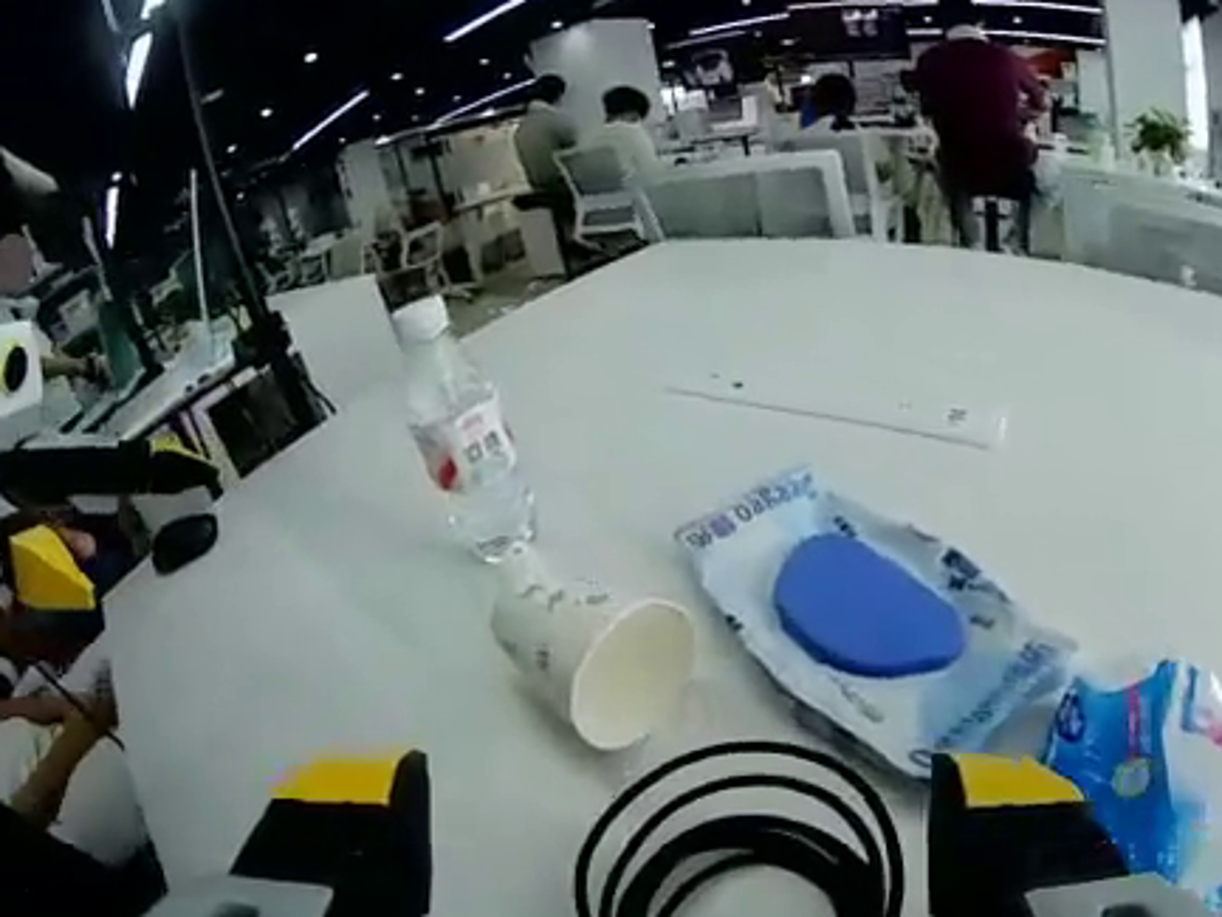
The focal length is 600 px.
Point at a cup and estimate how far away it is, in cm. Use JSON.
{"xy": [605, 658], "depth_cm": 24.9}
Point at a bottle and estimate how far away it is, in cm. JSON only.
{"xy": [455, 410], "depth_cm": 34.4}
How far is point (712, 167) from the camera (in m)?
1.056
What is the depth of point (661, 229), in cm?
121.2
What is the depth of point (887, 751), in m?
0.227
